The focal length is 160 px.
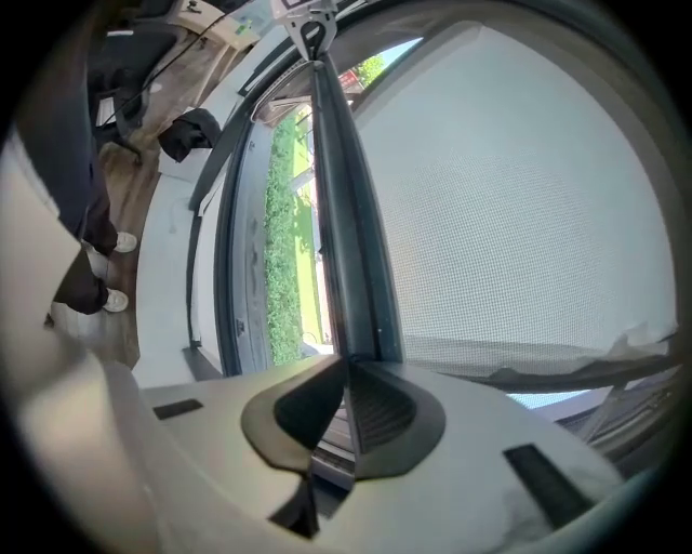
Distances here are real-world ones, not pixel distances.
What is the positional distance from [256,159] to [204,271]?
60.9cm

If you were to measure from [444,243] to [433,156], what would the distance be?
0.619 feet

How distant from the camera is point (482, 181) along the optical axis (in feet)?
0.68

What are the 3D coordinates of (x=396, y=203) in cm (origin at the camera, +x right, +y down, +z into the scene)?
(11.5, -15.9, 35.3)

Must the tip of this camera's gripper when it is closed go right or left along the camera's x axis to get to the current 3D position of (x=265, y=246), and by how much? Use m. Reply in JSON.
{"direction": "left", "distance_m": 0.206}

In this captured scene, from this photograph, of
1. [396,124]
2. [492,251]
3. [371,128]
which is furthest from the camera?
[371,128]

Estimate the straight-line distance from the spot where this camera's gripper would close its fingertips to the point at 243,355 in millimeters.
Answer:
290

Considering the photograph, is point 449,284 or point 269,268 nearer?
point 449,284

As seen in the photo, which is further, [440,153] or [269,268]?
[269,268]

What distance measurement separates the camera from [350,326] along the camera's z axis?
104mm

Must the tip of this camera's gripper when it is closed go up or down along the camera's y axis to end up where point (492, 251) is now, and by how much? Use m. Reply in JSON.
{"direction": "up", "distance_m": 0.087}

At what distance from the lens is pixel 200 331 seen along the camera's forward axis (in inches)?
27.46

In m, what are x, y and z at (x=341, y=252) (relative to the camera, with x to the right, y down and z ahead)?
(-0.004, -0.013, 0.107)

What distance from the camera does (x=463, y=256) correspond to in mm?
245

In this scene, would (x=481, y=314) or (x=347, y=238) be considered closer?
(x=347, y=238)

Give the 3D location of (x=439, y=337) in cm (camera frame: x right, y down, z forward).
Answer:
(17.5, 12.1, 27.1)

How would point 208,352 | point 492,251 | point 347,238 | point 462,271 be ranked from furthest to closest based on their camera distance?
1. point 208,352
2. point 462,271
3. point 492,251
4. point 347,238

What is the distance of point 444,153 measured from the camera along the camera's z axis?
9.94 inches

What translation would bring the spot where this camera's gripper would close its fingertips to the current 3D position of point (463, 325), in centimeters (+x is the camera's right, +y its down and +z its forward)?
(20.8, 3.7, 13.3)

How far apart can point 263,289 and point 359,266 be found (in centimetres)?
34.4

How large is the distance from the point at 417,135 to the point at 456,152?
113 millimetres

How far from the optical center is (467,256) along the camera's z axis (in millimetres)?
239

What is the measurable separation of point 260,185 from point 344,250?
455 mm

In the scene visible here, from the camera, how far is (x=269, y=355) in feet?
1.13

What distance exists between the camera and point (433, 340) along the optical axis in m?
0.28

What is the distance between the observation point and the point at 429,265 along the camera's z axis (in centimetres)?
29.4

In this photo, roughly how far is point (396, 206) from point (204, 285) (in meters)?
0.89
